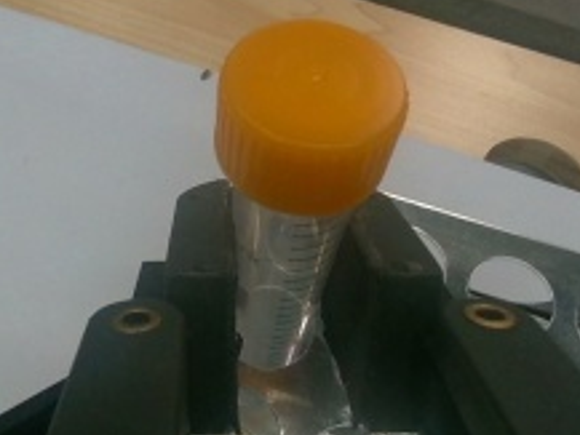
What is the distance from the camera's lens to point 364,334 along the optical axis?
0.077 metres

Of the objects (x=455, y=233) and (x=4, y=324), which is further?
(x=4, y=324)

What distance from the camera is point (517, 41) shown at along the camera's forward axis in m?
1.403

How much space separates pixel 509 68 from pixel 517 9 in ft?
4.283

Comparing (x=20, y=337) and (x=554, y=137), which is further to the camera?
(x=554, y=137)

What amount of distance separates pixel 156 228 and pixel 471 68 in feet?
0.617

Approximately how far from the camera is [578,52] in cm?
141.7

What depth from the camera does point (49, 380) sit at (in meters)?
0.174

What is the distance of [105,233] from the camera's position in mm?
204

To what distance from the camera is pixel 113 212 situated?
20.9 cm

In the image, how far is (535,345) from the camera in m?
0.069

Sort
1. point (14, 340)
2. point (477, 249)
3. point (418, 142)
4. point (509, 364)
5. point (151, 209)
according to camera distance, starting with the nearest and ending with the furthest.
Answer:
point (509, 364)
point (477, 249)
point (14, 340)
point (151, 209)
point (418, 142)

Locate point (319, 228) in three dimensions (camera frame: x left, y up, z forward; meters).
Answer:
(-0.003, -0.001, 0.066)

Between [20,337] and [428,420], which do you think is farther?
[20,337]

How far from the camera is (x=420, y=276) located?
0.073m

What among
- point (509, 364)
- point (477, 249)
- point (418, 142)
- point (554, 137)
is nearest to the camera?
point (509, 364)

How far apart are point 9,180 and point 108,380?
0.177 meters

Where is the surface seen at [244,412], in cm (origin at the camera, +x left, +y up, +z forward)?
(0.9, -3.6, 10.7)

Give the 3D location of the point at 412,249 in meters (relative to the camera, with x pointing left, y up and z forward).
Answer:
(-0.016, -0.004, 0.077)

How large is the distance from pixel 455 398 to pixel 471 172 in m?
0.186

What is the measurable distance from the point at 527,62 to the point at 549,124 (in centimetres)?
4.1

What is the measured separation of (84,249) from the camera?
19.9 centimetres

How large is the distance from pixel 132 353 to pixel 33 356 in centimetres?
13.4
